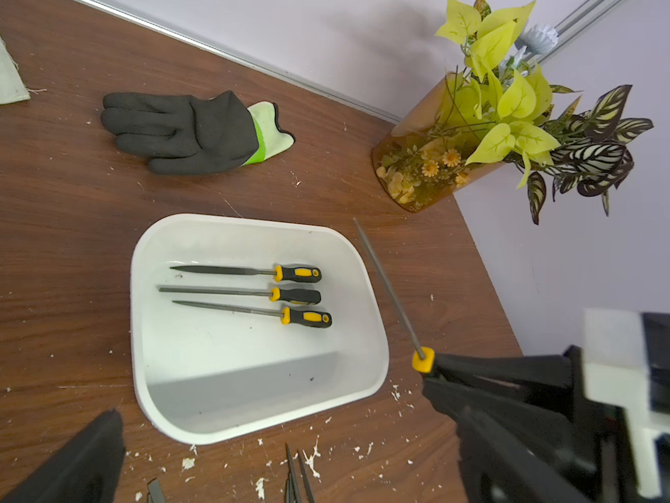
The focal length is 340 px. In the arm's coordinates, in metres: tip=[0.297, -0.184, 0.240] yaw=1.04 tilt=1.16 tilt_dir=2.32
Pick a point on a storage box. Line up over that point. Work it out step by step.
Storage box: pixel (256, 369)
Going straight down, the gripper lands at: (117, 455)
Error right in the picture ≈ 0.108 m
Error up in the picture ≈ 0.068 m
Picture right, in the arm's axes = (cos(yaw), sin(yaw)) = (cos(1.04), sin(1.04)) = (0.506, 0.862)
Picture up, in the arm's axes = (-sin(yaw), cos(yaw)) = (-0.862, 0.506)
Move = error right × picture right + error up × picture up = 0.108 × (0.506, 0.862) + 0.068 × (-0.862, 0.506) = (-0.004, 0.128) m
Goal = tip + move = (0.297, -0.184) + (-0.004, 0.128) = (0.293, -0.056) m
Distance to move = √((-0.004)² + 0.128²) = 0.128 m
Already lined up (within 0.02 m)? 0.128 ≥ 0.02, so no
